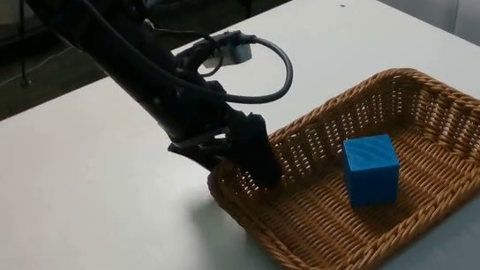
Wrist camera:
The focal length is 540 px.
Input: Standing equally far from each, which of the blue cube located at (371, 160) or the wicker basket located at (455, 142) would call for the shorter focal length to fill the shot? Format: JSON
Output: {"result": "the wicker basket"}
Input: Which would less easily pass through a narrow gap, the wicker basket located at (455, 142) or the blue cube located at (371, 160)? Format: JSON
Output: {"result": "the wicker basket"}
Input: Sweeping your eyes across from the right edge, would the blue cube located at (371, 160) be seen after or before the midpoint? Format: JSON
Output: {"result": "before"}
